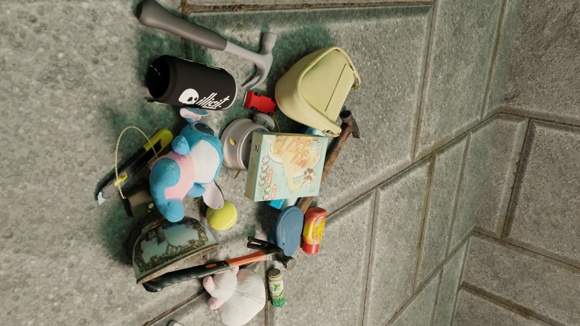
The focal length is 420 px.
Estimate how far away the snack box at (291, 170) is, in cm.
91.6
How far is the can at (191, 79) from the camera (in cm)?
73.7
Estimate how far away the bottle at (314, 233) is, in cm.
119.6
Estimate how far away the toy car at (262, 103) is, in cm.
91.7
